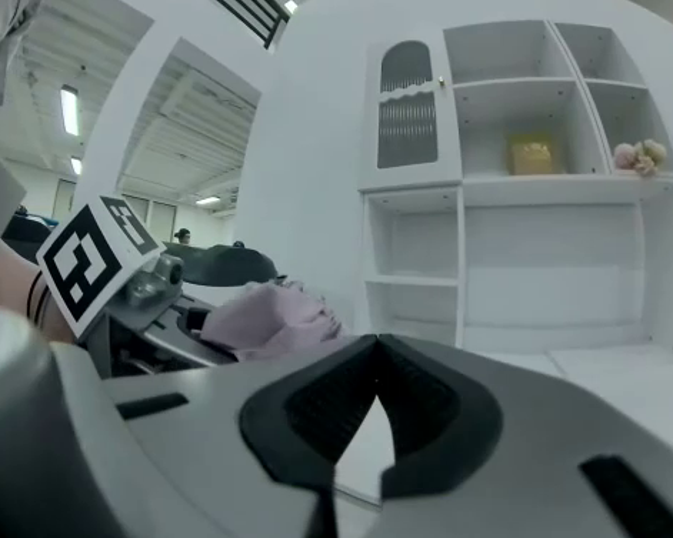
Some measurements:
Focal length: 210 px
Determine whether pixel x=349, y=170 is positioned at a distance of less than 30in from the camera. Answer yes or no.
No.
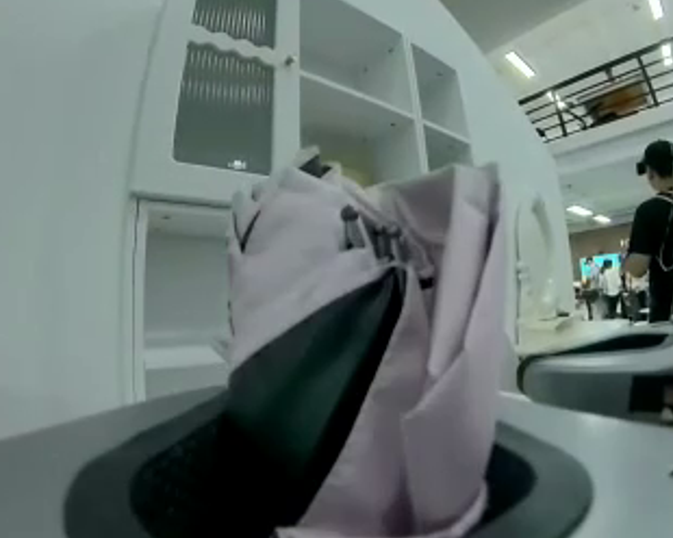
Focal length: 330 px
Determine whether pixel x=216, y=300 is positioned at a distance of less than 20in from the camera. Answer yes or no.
No.
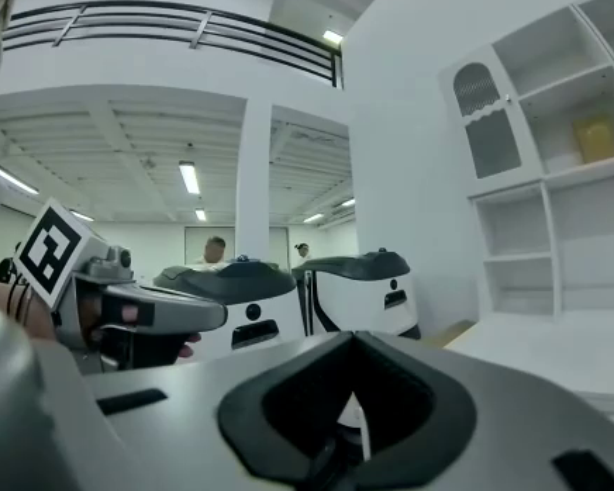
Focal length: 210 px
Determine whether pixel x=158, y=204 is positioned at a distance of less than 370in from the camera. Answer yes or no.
Yes.
